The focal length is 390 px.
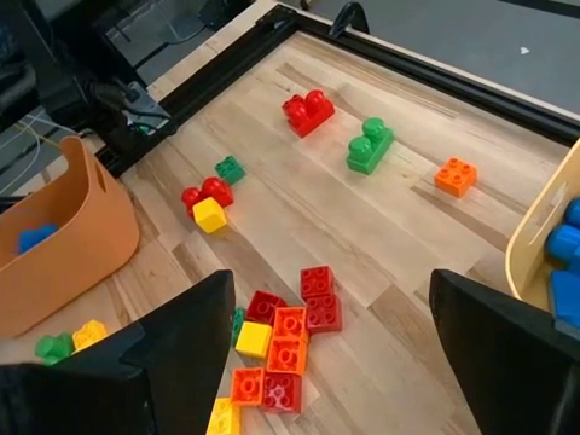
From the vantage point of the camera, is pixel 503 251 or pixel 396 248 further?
pixel 396 248

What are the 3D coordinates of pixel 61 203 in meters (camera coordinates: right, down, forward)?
(-0.345, -0.021, 0.597)

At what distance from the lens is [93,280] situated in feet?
1.778

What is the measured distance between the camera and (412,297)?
38.6 cm

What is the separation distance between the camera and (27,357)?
52.9 cm

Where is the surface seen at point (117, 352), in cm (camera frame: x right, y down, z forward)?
(-2.7, 2.1, 6.3)

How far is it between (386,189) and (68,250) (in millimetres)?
394

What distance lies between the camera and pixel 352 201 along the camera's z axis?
47.4 centimetres

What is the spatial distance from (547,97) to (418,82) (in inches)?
52.20

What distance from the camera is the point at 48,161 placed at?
8.168 ft

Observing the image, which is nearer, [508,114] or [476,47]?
[508,114]

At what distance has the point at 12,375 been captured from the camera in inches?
1.41

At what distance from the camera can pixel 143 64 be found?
2.829 metres

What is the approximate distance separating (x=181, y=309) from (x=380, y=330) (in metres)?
0.334

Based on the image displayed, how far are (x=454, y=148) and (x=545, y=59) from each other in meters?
1.578

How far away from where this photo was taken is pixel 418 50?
1921 mm

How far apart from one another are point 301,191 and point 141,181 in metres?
0.290

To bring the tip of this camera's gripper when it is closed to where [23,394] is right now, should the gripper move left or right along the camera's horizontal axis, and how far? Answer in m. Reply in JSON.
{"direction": "left", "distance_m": 0.038}

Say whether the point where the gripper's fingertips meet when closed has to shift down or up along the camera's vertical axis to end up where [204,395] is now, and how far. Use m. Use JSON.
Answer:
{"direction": "down", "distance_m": 0.019}

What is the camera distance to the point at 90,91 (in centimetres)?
57.3

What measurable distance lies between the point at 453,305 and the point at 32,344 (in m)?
0.611

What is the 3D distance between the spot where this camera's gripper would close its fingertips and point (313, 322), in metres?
0.293

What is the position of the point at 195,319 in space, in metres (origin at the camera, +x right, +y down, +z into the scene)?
(-0.018, 0.020, 0.077)

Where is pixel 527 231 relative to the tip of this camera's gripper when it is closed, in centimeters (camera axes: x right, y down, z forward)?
(15.8, -0.9, 16.8)

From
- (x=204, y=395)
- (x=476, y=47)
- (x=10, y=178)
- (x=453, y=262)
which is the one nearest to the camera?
(x=204, y=395)

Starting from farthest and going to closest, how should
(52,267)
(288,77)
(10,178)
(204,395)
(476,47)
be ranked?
(10,178), (476,47), (288,77), (52,267), (204,395)

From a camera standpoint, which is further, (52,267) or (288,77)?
(288,77)
